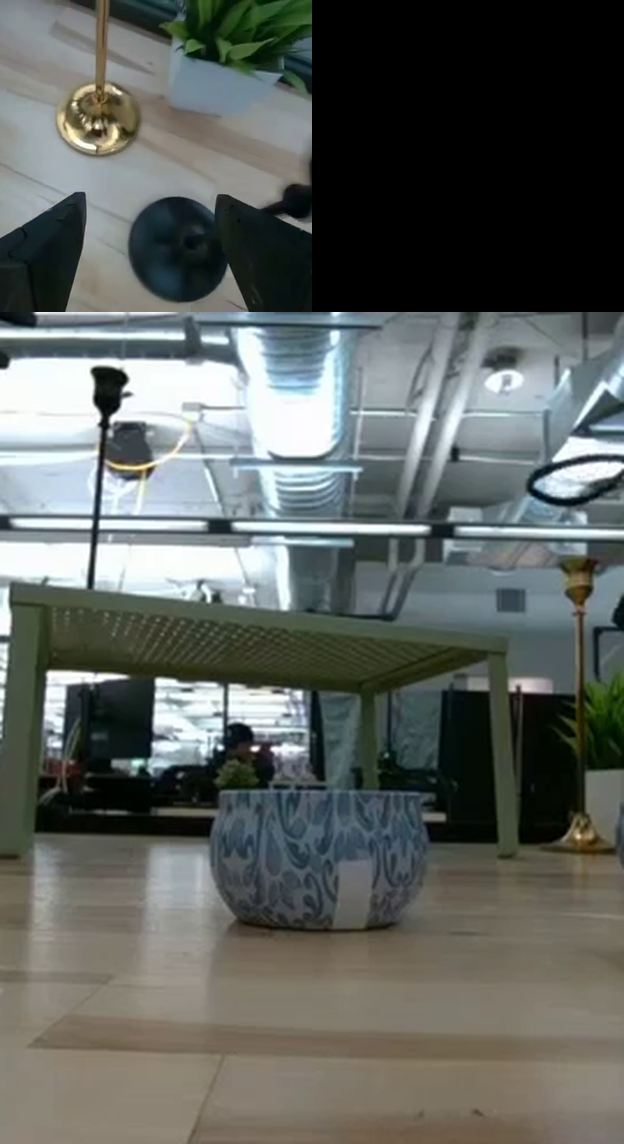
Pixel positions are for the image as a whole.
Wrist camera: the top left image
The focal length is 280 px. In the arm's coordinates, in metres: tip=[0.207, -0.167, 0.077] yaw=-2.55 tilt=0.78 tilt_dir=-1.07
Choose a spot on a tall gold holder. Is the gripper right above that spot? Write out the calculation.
Tall gold holder: at (97, 119)
Where the gripper would land: (129, 237)
Gap right in the image ≈ -0.025 m
Gap up in the image ≈ 0.086 m
Image right, in the arm's axes = (cos(yaw), sin(yaw)) = (cos(-2.55), sin(-2.55)) = (-0.830, -0.558)
Image up, in the arm's axes = (-sin(yaw), cos(yaw)) = (0.558, -0.830)
Move = gap right × image right + gap up × image up = -0.025 × (-0.830, -0.558) + 0.086 × (0.558, -0.830) = (0.069, -0.057) m
Goal = tip + move = (0.207, -0.167) + (0.069, -0.057) = (0.276, -0.224) m
Distance to move = √(0.069² + (-0.057)²) = 0.089 m
Lined up (within 0.02 m)? 0.089 ≥ 0.02, so no
